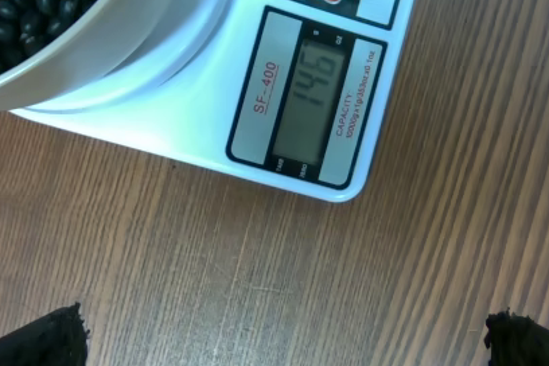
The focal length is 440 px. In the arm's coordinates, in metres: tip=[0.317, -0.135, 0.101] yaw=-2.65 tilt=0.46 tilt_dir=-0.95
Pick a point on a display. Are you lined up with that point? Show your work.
Display: at (311, 97)
Where the gripper would land: (311, 252)
Error right in the picture ≈ 0.000 m
Error up in the picture ≈ 0.069 m
Picture right, in the arm's axes = (cos(yaw), sin(yaw)) = (cos(-2.65), sin(-2.65)) = (-0.882, -0.472)
Picture up, in the arm's axes = (-sin(yaw), cos(yaw)) = (0.472, -0.882)
Move = error right × picture right + error up × picture up = 0.000 × (-0.882, -0.472) + 0.069 × (0.472, -0.882) = (0.033, -0.061) m
New position = tip + move = (0.317, -0.135) + (0.033, -0.061) = (0.350, -0.196) m
Length of the move = √(0.033² + (-0.061)²) = 0.069 m
Lined up (within 0.02 m)? 0.069 ≥ 0.02, so no
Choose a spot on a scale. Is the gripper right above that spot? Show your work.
Scale: at (248, 93)
Where the gripper would land: (311, 252)
Error right in the picture ≈ -0.027 m
Error up in the picture ≈ 0.070 m
Picture right, in the arm's axes = (cos(yaw), sin(yaw)) = (cos(-2.65), sin(-2.65)) = (-0.882, -0.472)
Picture up, in the arm's axes = (-sin(yaw), cos(yaw)) = (0.472, -0.882)
Move = error right × picture right + error up × picture up = -0.027 × (-0.882, -0.472) + 0.070 × (0.472, -0.882) = (0.057, -0.049) m
New position = tip + move = (0.317, -0.135) + (0.057, -0.049) = (0.374, -0.184) m
Length of the move = √(0.057² + (-0.049)²) = 0.075 m
Lined up (within 0.02 m)? 0.075 ≥ 0.02, so no
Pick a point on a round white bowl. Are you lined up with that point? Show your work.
Round white bowl: at (96, 45)
Where the gripper would land: (311, 252)
Error right in the picture ≈ -0.055 m
Error up in the picture ≈ 0.069 m
Picture right, in the arm's axes = (cos(yaw), sin(yaw)) = (cos(-2.65), sin(-2.65)) = (-0.882, -0.472)
Picture up, in the arm's axes = (-sin(yaw), cos(yaw)) = (0.472, -0.882)
Move = error right × picture right + error up × picture up = -0.055 × (-0.882, -0.472) + 0.069 × (0.472, -0.882) = (0.081, -0.035) m
New position = tip + move = (0.317, -0.135) + (0.081, -0.035) = (0.398, -0.170) m
Length of the move = √(0.081² + (-0.035)²) = 0.088 m
Lined up (within 0.02 m)? 0.088 ≥ 0.02, so no
